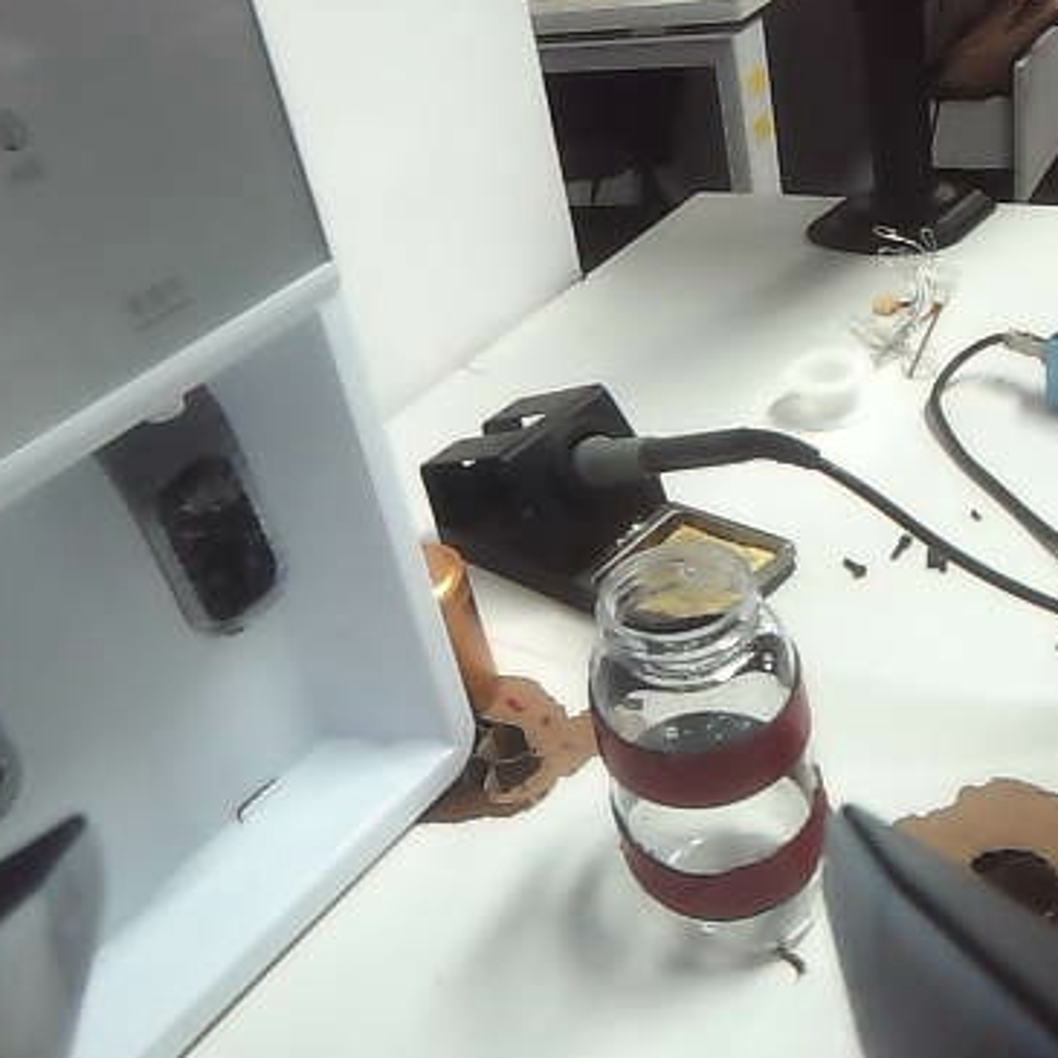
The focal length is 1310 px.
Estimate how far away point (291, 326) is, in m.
0.387
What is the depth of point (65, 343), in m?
0.335
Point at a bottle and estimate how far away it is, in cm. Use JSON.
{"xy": [697, 673], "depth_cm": 36.1}
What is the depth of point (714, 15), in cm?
123.7
